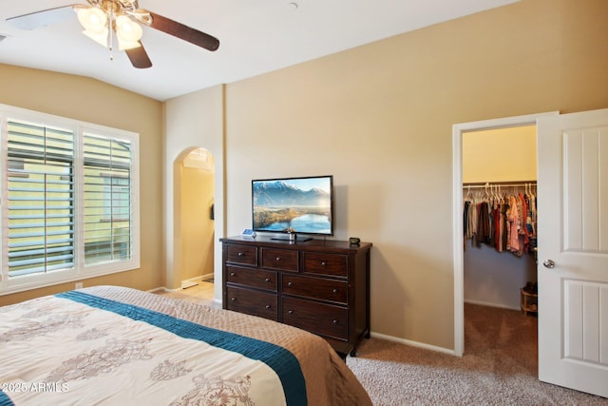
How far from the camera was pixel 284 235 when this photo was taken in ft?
11.6

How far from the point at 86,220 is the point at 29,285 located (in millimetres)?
893

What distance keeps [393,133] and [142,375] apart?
2701mm

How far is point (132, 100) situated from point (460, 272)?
4.78 meters

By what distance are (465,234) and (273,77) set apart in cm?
326

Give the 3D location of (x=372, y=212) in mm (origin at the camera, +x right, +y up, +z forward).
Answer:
(713, -98, 2986)

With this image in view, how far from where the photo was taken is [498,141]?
3834 millimetres

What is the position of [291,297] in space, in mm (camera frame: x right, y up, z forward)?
(-127, -933, 2861)

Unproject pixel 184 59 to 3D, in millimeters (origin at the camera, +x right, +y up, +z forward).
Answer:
(-1365, 1642, 3303)

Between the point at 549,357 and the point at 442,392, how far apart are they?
0.88 metres

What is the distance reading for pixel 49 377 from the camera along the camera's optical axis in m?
1.07

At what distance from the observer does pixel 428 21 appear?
2.66 metres

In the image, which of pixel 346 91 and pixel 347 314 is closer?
pixel 347 314

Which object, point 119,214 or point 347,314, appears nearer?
point 347,314

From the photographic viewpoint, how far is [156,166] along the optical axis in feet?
15.1

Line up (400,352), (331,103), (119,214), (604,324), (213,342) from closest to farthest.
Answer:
(213,342)
(604,324)
(400,352)
(331,103)
(119,214)

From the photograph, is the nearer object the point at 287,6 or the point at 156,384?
the point at 156,384

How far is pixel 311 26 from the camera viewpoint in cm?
270

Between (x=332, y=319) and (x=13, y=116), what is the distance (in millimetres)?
3928

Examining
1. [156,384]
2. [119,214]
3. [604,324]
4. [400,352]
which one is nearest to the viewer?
[156,384]

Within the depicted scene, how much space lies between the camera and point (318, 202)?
3.03 m

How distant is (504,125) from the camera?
2.42 m

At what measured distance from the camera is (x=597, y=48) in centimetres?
218
